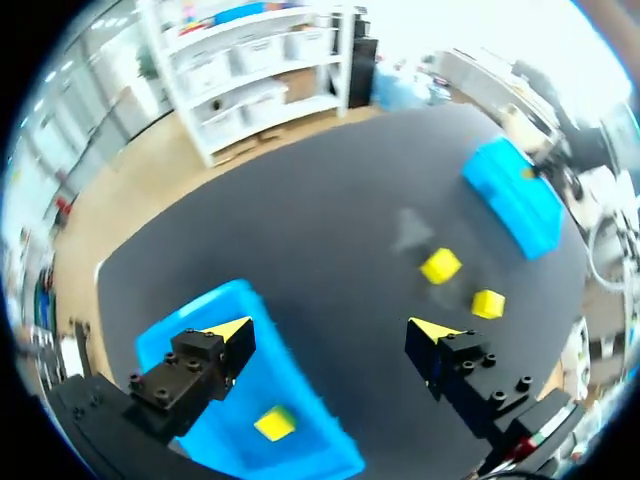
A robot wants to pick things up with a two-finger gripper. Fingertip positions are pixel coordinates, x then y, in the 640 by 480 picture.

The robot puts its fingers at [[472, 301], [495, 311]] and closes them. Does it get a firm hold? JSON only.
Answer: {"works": true}

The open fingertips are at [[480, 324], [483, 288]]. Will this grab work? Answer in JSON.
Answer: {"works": true}

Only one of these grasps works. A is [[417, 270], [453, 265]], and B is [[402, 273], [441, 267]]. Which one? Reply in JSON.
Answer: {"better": "A", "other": "finger_hits_object"}

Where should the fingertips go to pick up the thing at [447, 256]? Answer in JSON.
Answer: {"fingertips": [[432, 299], [437, 241]]}

